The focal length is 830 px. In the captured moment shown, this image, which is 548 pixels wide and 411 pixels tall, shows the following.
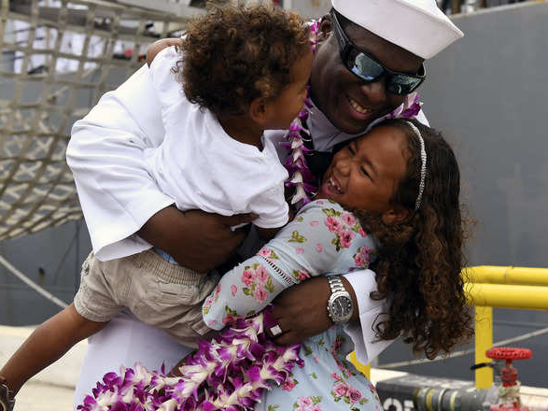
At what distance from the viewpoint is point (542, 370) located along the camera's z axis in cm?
623

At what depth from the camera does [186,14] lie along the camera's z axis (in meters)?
5.43

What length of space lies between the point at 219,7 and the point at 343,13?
285 mm

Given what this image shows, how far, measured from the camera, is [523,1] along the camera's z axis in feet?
25.2

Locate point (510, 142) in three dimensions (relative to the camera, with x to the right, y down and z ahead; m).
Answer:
(1.87, -0.50, 6.52)

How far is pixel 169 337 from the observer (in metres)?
1.51

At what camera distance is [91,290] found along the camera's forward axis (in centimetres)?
147

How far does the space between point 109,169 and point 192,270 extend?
21cm

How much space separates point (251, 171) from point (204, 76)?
0.54 ft

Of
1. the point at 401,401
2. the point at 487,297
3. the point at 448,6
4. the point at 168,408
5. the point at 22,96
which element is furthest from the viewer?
the point at 22,96

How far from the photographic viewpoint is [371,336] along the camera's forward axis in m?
1.43

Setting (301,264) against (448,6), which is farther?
(448,6)

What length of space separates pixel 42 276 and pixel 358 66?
336 inches

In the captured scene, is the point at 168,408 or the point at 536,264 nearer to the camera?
the point at 168,408

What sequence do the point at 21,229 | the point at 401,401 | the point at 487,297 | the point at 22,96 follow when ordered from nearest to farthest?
the point at 487,297, the point at 401,401, the point at 21,229, the point at 22,96

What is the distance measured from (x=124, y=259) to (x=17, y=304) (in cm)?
881

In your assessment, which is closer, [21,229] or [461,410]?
[461,410]

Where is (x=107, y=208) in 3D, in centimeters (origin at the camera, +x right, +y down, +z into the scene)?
(-28, 1, 137)

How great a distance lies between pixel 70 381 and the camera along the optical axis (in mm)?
4552

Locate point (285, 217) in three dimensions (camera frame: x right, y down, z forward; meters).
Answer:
(0.02, 0.02, 1.36)

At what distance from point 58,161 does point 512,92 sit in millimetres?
3516

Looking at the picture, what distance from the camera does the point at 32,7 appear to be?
177 inches

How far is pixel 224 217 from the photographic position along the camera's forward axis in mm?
1334
